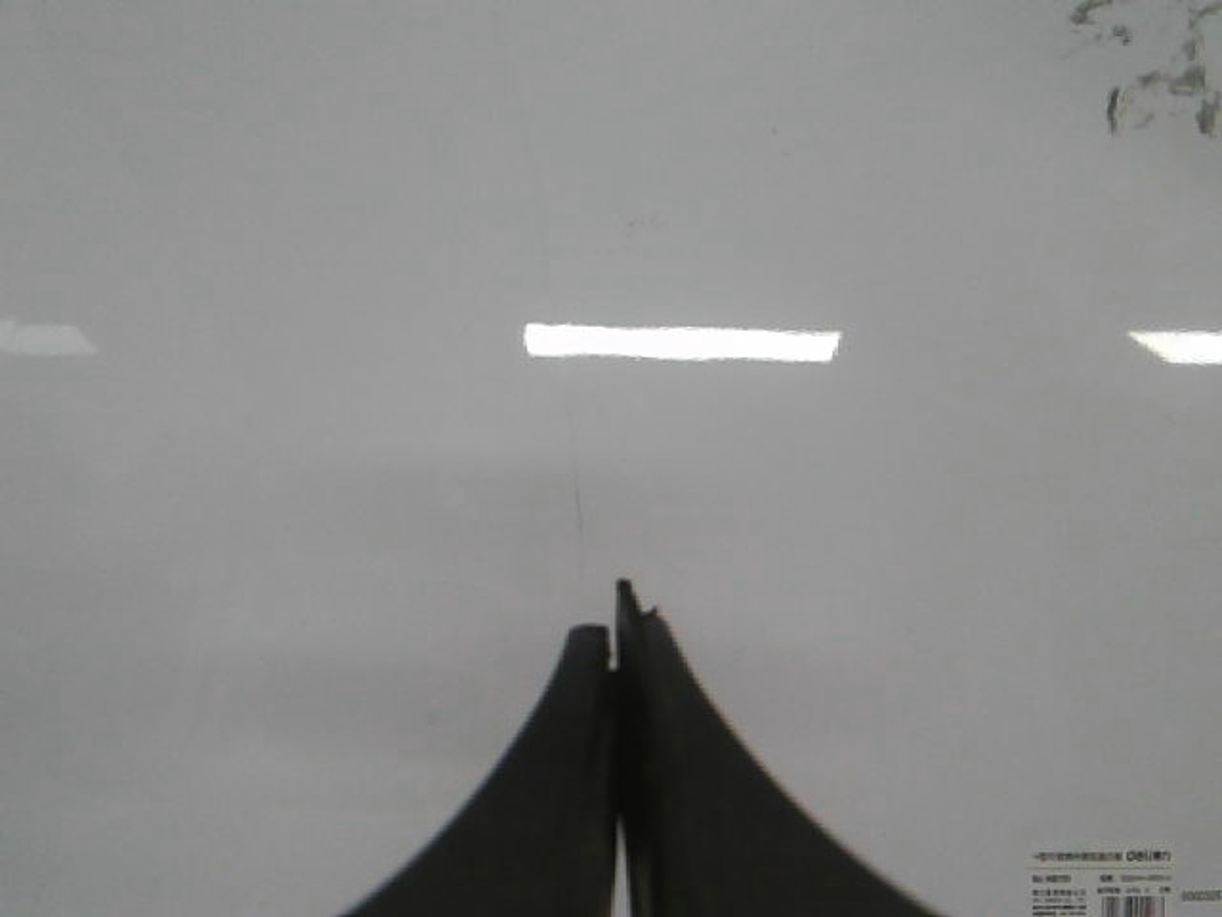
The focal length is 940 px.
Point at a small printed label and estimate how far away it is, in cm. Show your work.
Location: (1127, 885)
Endpoints: (1030, 881), (1175, 881)
Apparent span = 1175 - 1030 = 145 px
Actual span ≈ 4.5 cm
Distance from the camera = focal length · actual span / apparent span = 940 · 4.5 / 145 = 29.2 cm
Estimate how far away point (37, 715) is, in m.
0.299
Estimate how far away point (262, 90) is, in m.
0.318
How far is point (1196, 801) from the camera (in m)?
0.292
